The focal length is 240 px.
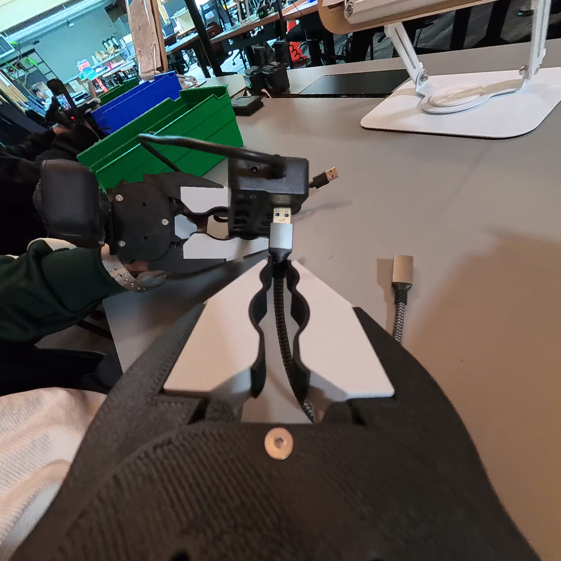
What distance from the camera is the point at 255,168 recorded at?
0.127m

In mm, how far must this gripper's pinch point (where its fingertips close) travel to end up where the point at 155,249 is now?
134

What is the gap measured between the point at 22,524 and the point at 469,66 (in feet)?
2.537

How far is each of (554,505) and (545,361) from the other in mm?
75

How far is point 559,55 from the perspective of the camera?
332 mm

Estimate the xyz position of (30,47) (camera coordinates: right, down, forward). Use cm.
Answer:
(-454.5, -424.2, 427.9)

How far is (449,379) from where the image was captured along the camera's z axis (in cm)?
15.8

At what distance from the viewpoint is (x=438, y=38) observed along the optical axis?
7.493ft

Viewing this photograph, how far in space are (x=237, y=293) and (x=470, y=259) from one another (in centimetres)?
20.8

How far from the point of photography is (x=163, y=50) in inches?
35.19

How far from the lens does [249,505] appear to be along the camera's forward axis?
0.042 meters

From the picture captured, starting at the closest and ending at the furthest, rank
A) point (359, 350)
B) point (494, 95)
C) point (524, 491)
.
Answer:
point (359, 350), point (524, 491), point (494, 95)

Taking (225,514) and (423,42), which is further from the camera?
(423,42)

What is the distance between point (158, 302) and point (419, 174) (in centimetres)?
35.6

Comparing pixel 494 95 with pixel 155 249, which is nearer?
pixel 155 249

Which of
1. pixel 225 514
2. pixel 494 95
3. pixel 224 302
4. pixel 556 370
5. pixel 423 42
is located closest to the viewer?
pixel 225 514

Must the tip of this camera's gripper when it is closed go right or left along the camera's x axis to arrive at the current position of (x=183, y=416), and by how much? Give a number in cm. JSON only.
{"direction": "left", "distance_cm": 2.4}

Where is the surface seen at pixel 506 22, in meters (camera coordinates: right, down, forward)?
(1.853, -2.114, 1.930)

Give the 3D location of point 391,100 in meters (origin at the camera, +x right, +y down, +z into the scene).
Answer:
(0.191, -0.310, 0.405)

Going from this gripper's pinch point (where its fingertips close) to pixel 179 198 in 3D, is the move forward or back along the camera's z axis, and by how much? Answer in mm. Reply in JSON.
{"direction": "forward", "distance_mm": 70}

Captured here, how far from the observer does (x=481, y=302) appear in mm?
179

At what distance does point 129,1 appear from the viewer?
959 millimetres

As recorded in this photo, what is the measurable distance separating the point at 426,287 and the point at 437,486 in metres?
0.185

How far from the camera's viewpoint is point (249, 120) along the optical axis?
0.588 meters

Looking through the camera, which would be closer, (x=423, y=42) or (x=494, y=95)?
(x=494, y=95)

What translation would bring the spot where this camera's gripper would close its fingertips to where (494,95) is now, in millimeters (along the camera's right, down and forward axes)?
(288, -235, 165)

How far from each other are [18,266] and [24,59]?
23.612ft
